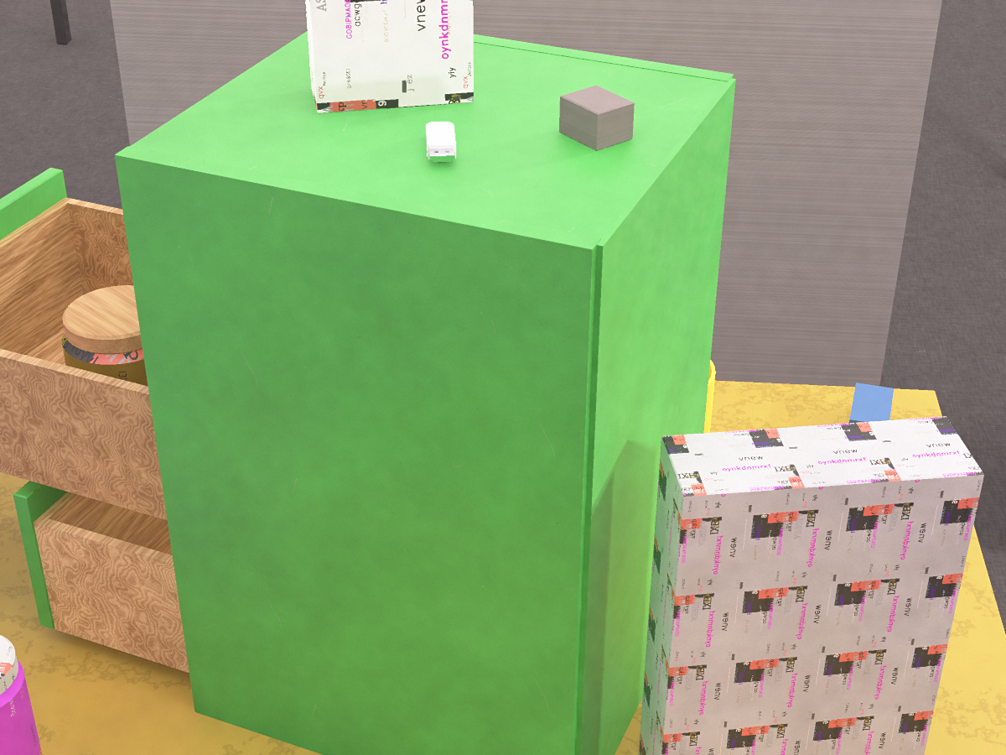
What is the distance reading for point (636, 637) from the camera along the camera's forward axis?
3.508ft

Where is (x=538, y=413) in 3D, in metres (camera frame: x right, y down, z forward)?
(0.020, 0.020, 0.853)

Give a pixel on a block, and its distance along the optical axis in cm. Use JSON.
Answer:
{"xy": [596, 117], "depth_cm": 87.8}

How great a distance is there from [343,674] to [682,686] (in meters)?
0.234

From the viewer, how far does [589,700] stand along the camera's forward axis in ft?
3.211

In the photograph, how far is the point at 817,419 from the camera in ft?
4.738

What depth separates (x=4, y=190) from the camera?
3.556 m

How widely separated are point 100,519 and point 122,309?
19.0 centimetres

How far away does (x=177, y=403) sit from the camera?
96.3 centimetres

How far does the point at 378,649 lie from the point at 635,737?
0.216 meters

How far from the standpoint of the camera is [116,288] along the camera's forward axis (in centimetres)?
111.3

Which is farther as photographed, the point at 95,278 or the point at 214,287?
the point at 95,278

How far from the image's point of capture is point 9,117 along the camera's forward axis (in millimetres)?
3912

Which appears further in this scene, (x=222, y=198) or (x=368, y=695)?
(x=368, y=695)

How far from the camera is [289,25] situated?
5.434 feet

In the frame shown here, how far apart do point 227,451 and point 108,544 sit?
0.604 feet

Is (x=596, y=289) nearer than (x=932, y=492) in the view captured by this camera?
Yes

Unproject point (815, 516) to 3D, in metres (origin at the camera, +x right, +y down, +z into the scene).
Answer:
(0.181, 0.081, 0.889)
